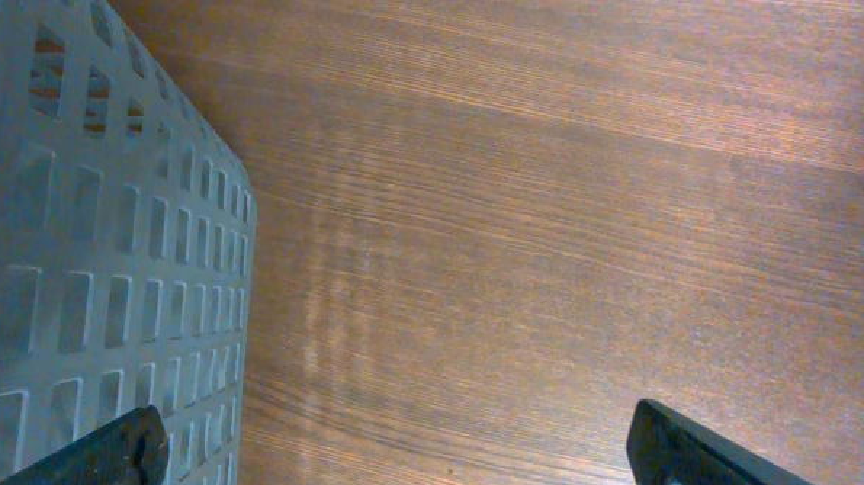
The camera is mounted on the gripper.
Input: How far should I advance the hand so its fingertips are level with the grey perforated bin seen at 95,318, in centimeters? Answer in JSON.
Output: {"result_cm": 6.9}
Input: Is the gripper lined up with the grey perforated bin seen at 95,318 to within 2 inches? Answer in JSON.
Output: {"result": false}
